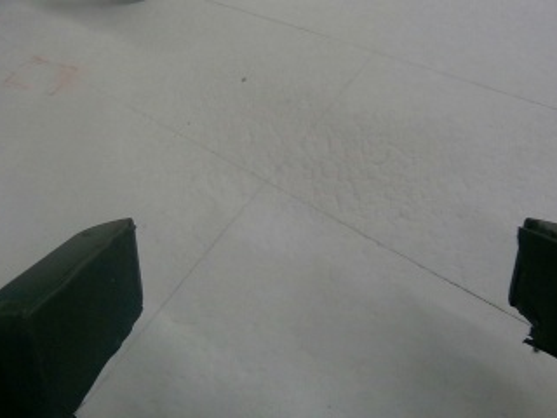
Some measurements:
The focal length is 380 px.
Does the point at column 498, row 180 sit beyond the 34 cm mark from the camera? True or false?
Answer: false
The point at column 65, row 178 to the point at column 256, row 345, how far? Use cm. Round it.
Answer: 13 cm
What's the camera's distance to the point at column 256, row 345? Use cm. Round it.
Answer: 13 cm
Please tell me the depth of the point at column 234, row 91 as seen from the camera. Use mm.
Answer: 197 mm
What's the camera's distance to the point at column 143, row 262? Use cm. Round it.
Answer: 16 cm
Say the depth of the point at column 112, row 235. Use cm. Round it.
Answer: 8 cm
